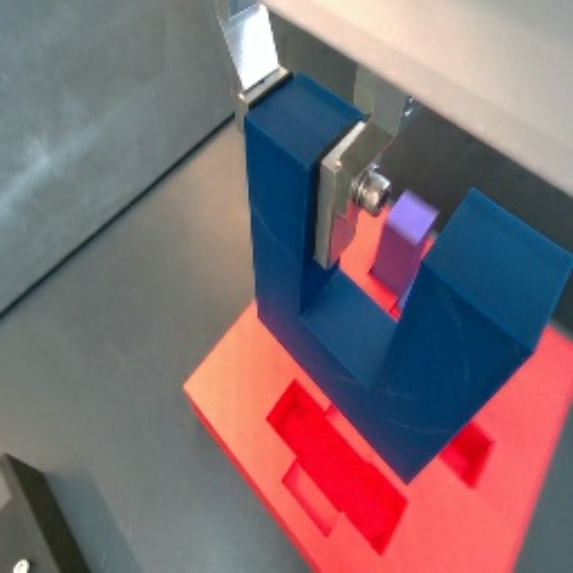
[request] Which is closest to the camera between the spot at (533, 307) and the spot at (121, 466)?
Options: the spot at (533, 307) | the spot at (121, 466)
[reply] the spot at (533, 307)
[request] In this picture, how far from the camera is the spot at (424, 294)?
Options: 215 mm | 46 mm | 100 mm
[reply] 100 mm
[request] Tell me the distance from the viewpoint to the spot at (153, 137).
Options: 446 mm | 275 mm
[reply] 446 mm
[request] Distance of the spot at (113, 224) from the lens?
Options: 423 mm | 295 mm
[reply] 423 mm
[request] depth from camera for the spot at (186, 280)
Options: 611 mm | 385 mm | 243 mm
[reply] 385 mm
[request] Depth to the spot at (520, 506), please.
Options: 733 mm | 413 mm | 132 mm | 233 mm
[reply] 233 mm
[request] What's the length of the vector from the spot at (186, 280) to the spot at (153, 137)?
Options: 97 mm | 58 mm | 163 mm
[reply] 163 mm
